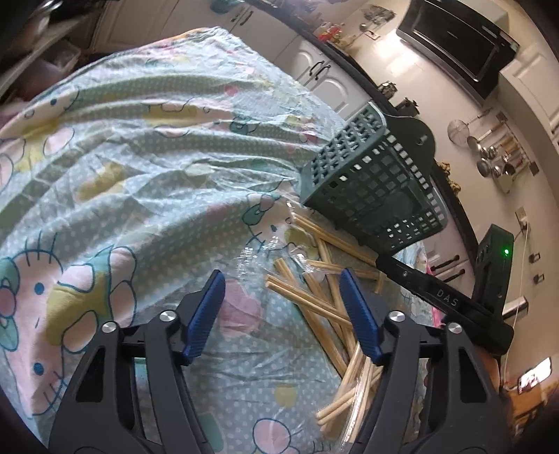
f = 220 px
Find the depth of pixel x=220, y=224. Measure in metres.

0.141 m or so.

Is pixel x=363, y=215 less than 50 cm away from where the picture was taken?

yes

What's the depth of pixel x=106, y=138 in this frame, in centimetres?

Pixel x=106, y=138 sits about 11.2 cm away.

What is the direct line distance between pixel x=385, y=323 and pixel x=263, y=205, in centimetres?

Looks like 12.8 cm.

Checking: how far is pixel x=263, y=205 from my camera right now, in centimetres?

It's roughly 17.3 cm from the lens.

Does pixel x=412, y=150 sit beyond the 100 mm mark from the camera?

yes

